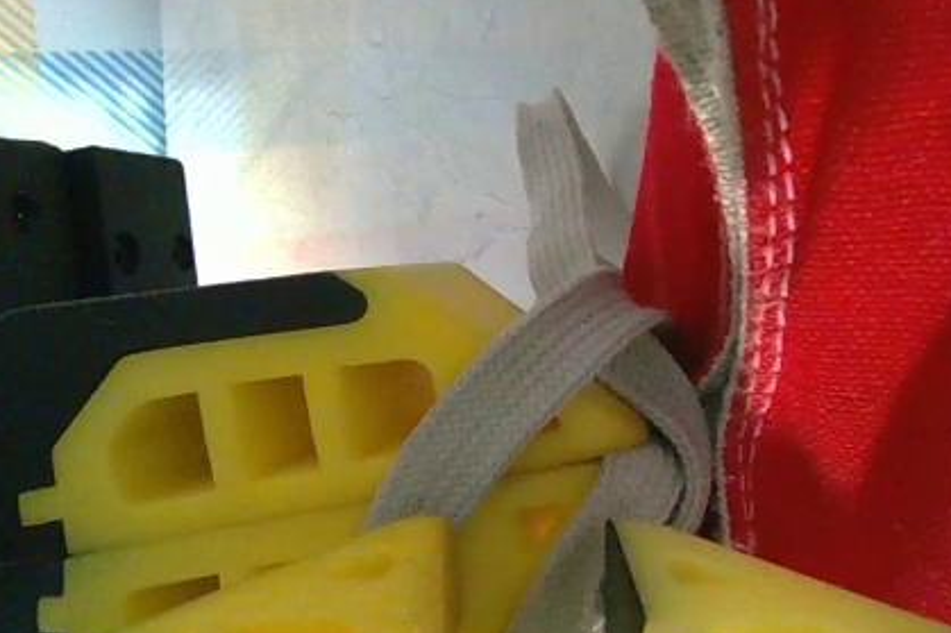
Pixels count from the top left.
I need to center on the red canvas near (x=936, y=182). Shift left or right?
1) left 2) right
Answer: 2
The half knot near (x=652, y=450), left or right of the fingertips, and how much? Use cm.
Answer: Right 1.4 cm.
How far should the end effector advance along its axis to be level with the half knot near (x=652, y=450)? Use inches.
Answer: 0.5 in.
